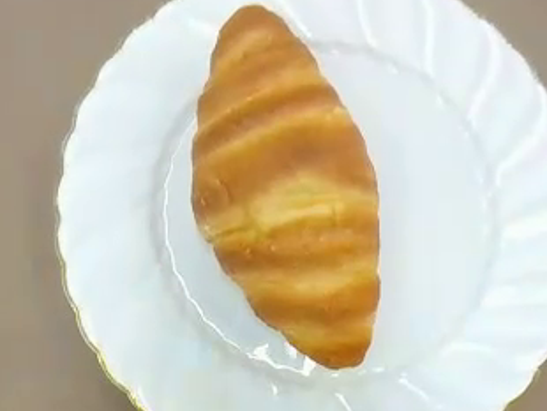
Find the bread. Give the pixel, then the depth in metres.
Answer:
(286, 207), 0.223 metres

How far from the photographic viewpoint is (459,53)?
0.274 m

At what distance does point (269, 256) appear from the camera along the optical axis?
22.6cm

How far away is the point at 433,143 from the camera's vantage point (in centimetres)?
27.3

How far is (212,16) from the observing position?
10.66 inches

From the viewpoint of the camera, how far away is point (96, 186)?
0.256 meters

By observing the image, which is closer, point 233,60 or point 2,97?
point 233,60

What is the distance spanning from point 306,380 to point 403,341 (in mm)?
44

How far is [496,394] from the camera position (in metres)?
0.246

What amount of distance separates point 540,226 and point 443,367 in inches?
2.95

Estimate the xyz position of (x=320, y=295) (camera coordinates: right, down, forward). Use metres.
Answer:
(0.017, 0.032, 0.228)

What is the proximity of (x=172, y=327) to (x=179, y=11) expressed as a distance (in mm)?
136

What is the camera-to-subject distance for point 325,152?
8.99 inches

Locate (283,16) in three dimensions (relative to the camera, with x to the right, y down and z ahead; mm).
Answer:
(5, -84, 274)

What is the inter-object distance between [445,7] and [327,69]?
62mm

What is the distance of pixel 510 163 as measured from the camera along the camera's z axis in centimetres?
26.9

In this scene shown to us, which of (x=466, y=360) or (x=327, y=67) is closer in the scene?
(x=466, y=360)
